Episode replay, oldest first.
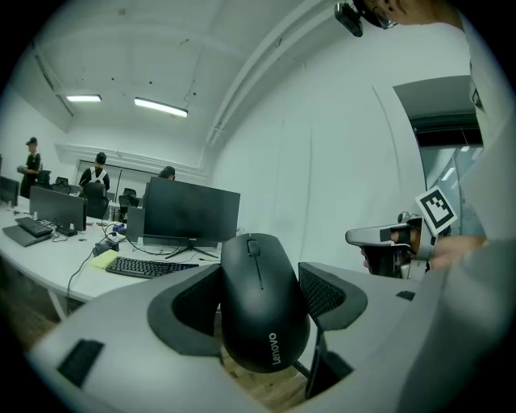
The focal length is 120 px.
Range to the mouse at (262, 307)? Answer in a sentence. The mouse at (262, 307) sits about 6.7 cm away.
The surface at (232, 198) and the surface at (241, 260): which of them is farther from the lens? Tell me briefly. Probably the surface at (232, 198).
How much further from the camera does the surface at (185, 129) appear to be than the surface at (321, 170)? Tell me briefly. About 195.4 cm further away.
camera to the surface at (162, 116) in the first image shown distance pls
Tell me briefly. About 214.2 cm from the camera.
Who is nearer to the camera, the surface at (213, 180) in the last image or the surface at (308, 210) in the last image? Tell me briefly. Going with the surface at (308, 210) in the last image.
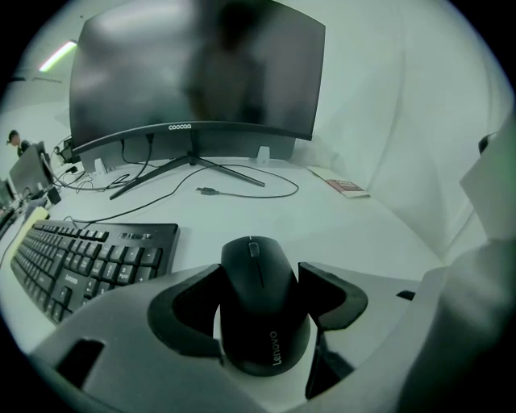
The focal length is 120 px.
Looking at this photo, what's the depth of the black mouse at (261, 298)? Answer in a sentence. It's about 7.7 cm away.
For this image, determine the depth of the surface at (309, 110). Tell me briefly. Around 23.4 cm.
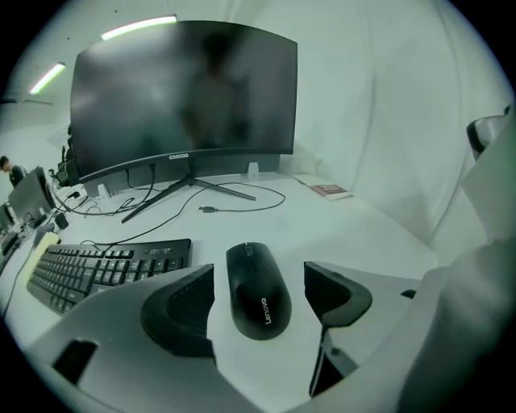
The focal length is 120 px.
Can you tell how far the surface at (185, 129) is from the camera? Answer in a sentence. The surface at (185, 129) sits about 20.8 cm away.
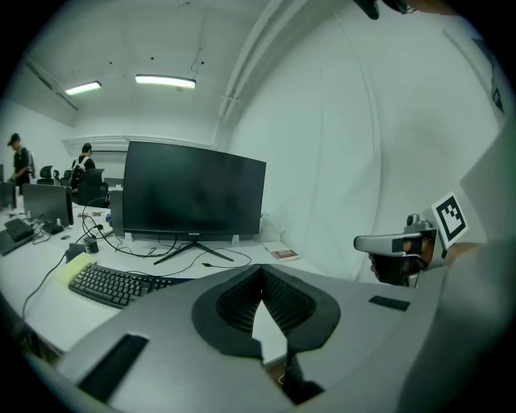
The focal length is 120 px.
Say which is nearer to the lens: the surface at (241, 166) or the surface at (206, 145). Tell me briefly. The surface at (241, 166), it seems.
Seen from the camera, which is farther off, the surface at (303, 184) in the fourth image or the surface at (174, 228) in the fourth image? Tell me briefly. The surface at (303, 184) in the fourth image, by depth.
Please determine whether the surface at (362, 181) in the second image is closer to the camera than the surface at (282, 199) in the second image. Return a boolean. False
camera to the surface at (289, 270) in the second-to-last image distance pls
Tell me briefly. Roughly 15.0 cm.
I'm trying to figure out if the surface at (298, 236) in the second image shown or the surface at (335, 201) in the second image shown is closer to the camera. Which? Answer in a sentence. It looks like the surface at (298, 236) in the second image shown is nearer.
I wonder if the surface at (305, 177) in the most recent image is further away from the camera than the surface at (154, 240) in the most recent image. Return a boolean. True
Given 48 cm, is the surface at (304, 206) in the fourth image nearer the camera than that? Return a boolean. False
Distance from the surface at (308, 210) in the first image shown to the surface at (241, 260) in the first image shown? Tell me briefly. Approximately 66.6 cm.
